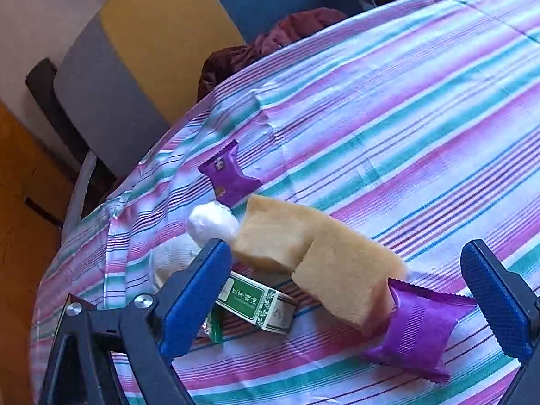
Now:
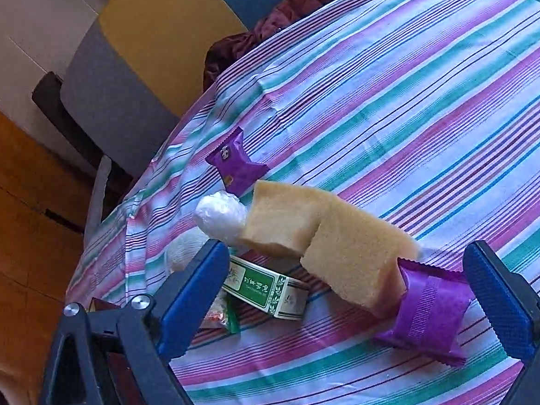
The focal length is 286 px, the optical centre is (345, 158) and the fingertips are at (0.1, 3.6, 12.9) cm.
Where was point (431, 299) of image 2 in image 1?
[420, 318]
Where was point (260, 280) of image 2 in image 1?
[248, 292]
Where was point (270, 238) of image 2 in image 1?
[262, 252]
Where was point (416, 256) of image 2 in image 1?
[405, 278]
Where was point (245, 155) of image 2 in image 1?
[238, 168]
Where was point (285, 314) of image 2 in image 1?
[272, 328]
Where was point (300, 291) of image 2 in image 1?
[288, 305]
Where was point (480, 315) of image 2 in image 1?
[465, 335]
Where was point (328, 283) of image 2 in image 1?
[319, 298]
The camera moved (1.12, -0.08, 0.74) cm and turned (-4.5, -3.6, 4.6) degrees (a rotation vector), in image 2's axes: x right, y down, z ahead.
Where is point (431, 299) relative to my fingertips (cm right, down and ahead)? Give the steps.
Same point in image 1: (420, 318)
Lens distortion: too large to triangulate
Estimated depth ≈ 13.1 cm
Right of the camera ≈ 4.5 cm
Down from the camera ≈ 7.4 cm
Offset = (right, down, depth) − fingertips = (4.5, 7.4, 13.1) − (0.1, 3.6, 12.9) = (4.4, 3.8, 0.2) cm
Would the fingertips close on that exact spot? no
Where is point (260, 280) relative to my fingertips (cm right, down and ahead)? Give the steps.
Same point in image 1: (248, 292)
Lens distortion: too large to triangulate
Estimated depth ≈ 19.1 cm
Right of the camera ≈ -6.3 cm
Down from the camera ≈ 9.0 cm
Offset = (right, down, depth) − fingertips = (-6.3, 9.0, 19.1) − (0.1, 3.6, 12.9) = (-6.4, 5.4, 6.2) cm
Would the fingertips close on that exact spot? no
